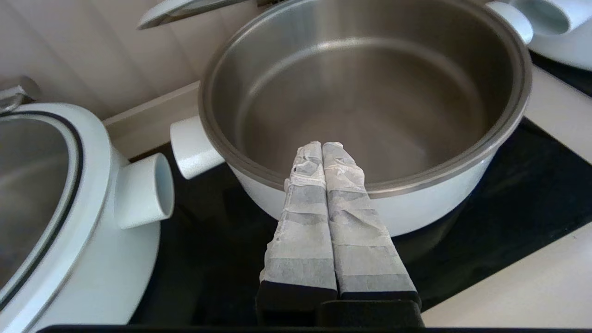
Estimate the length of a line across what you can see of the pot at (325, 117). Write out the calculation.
Physical size ≈ 30.2 cm
Edge pixels: (193, 117), (521, 117)
Size in pixels = 521 - 193 = 328 px
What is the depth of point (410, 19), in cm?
38.7
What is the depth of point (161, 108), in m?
0.48
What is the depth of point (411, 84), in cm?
39.5
